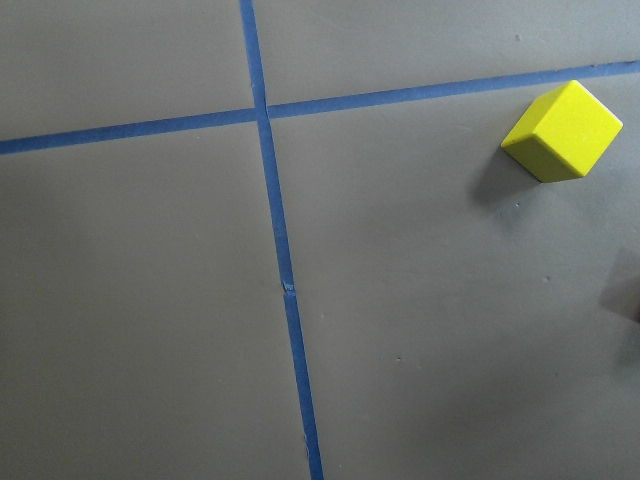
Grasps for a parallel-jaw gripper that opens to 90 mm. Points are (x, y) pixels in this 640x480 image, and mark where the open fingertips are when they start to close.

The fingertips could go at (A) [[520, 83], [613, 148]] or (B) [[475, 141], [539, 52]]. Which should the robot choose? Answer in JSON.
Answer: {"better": "A", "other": "misses"}

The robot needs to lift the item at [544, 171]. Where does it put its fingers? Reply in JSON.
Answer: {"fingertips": [[499, 124], [581, 182]]}

